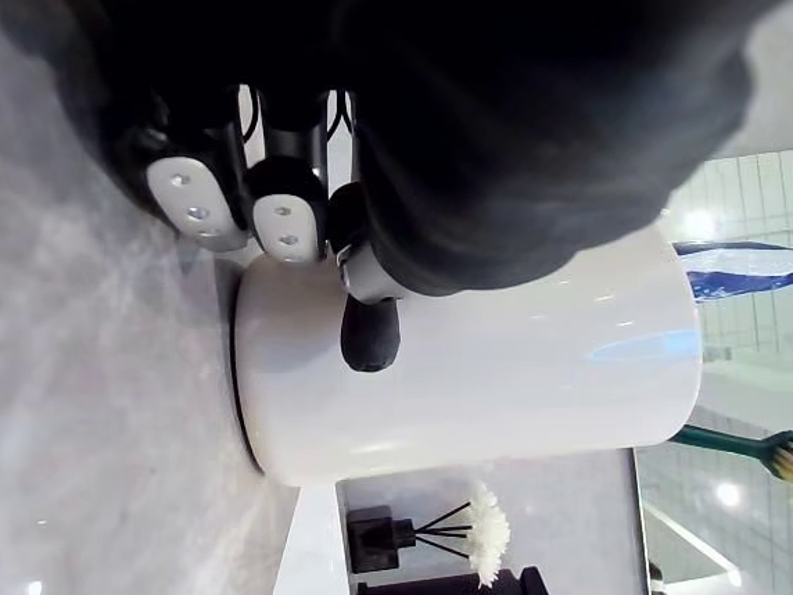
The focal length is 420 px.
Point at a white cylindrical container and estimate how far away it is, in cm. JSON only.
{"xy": [576, 359], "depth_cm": 13.6}
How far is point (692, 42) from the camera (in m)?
0.04
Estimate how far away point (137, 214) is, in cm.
9.5
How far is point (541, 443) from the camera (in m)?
0.14
